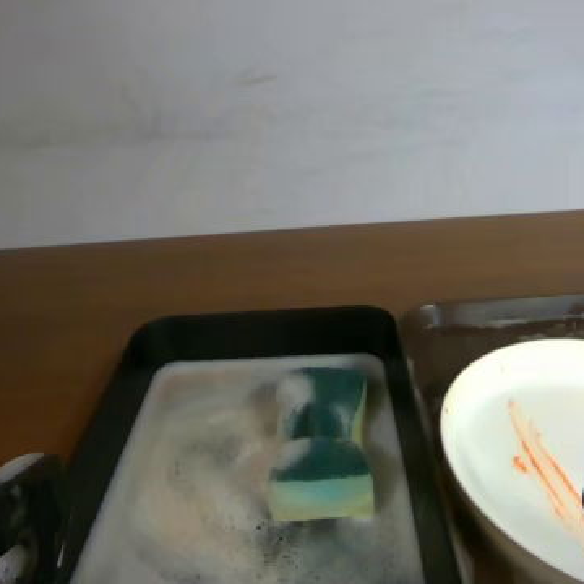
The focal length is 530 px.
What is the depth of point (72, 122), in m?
0.561
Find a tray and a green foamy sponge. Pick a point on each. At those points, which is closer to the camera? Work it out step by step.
Tray: at (453, 331), depth ≈ 42.5 cm
Green foamy sponge: at (320, 485), depth ≈ 26.4 cm
Comparison: 26.4 < 42.5
Answer: green foamy sponge
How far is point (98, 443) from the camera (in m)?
0.325
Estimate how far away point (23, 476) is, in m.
0.083
